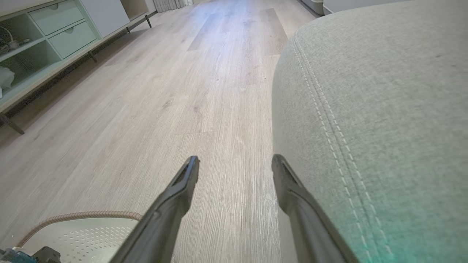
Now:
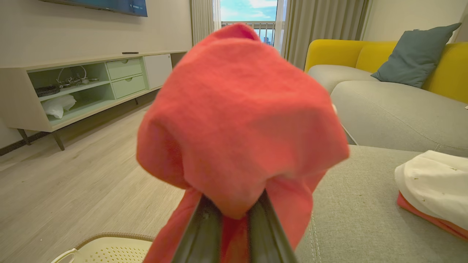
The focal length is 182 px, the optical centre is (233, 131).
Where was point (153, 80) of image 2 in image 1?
[102, 25]
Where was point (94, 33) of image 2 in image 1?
out of view
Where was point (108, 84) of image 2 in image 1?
[44, 42]
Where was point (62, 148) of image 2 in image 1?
[21, 132]
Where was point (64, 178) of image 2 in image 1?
[28, 162]
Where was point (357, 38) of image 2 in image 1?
out of view
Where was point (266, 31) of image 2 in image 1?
out of view
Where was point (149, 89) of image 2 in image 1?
[101, 38]
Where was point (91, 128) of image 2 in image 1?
[49, 102]
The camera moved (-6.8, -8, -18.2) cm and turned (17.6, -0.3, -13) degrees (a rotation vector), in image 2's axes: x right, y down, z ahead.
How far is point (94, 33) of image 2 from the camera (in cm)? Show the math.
Same point in image 1: out of view, so can't triangulate
Depth by eye ≈ 156.4 cm
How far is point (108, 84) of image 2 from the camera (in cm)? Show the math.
Same point in image 1: (44, 42)
Lens distortion: too large to triangulate
Depth by eye ≈ 140.1 cm
